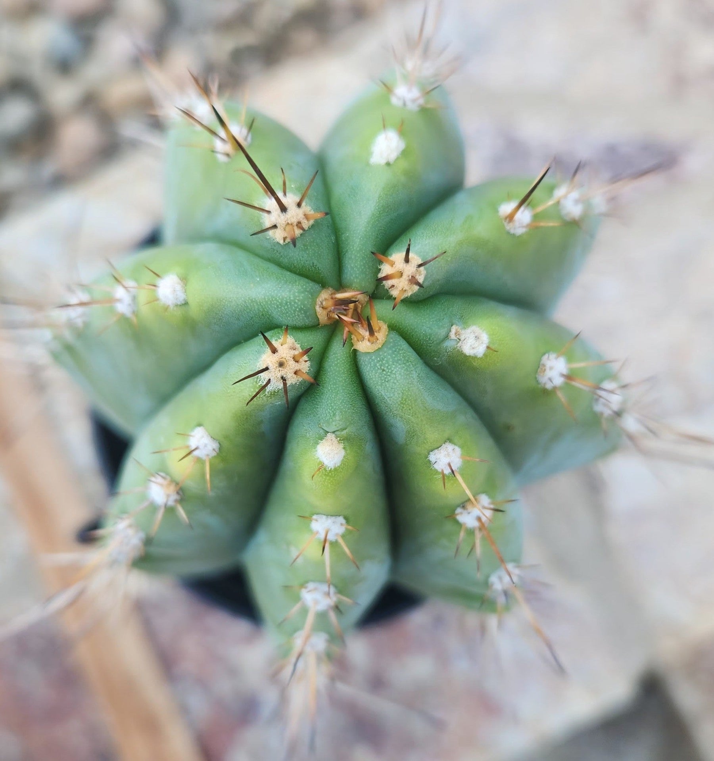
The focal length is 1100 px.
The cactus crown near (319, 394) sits 159 mm from the camera.
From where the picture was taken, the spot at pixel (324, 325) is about 162 mm away.
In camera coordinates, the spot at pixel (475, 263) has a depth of 163 mm.
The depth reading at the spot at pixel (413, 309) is 161 mm.
